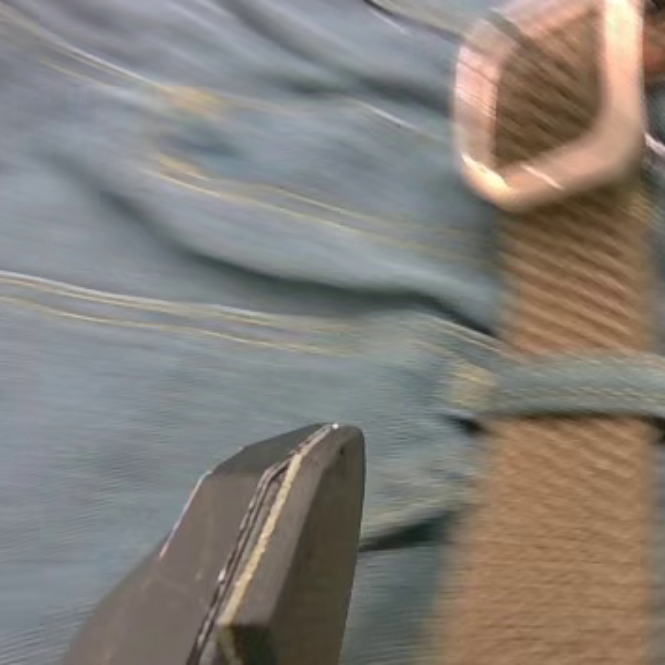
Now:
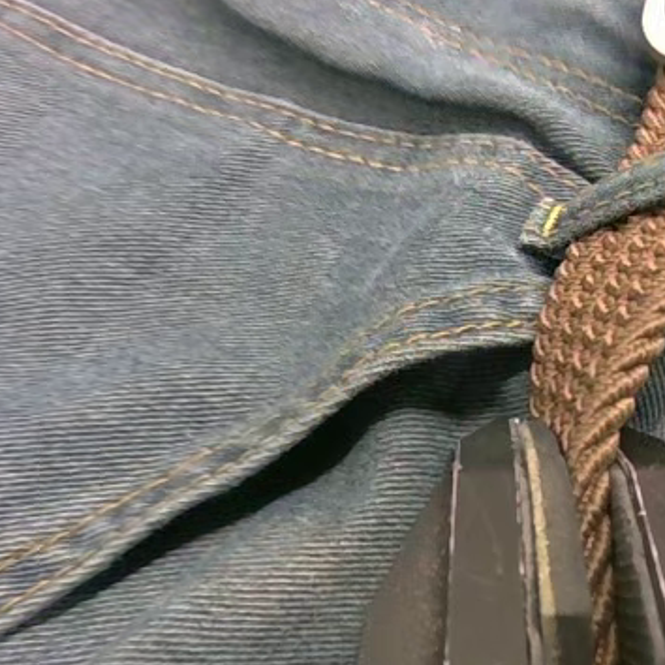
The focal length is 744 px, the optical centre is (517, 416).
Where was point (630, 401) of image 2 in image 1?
moved
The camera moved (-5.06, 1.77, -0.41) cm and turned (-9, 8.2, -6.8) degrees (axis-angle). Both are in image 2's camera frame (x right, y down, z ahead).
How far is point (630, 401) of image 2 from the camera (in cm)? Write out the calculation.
In image 1: it moved, so can't triangulate
Depth ≈ 8.1 cm
